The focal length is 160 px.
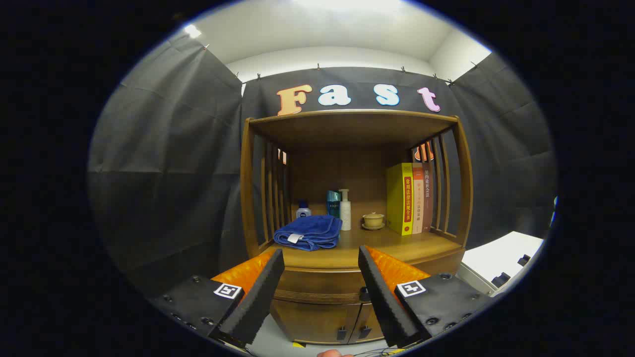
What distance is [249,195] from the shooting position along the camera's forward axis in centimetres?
35.0

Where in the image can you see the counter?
(392, 246)

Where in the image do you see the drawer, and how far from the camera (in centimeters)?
(322,286), 29.4 centimeters

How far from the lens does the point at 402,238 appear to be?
454 millimetres

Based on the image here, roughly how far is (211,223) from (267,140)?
579 mm

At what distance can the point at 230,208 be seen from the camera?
82.3 centimetres

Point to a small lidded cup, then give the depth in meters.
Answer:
[373, 220], 0.573 meters

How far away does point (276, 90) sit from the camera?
3.411 ft

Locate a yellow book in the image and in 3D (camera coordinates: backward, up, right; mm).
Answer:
(401, 198), at (-508, -51, 271)

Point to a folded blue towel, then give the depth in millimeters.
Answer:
[309, 232], 439 millimeters

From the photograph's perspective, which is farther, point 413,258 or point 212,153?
point 212,153

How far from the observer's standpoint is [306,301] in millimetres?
278

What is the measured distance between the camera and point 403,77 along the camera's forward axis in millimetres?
953

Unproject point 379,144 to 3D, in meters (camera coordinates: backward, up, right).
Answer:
(-0.598, 0.184, 0.227)

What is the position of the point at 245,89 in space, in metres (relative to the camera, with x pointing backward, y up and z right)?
(-1.021, 0.916, -0.634)

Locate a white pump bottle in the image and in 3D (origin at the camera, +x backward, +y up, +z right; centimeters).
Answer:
(345,210), at (-61.8, -11.3, 9.2)

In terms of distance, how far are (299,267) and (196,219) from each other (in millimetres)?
594

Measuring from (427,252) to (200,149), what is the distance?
3.404ft

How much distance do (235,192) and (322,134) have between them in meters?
0.689

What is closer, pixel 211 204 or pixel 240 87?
pixel 211 204

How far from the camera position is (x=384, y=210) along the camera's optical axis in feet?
2.131

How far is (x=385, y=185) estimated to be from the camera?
65.8 centimetres

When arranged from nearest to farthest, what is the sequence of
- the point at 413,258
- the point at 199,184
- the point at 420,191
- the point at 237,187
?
the point at 413,258 → the point at 420,191 → the point at 199,184 → the point at 237,187
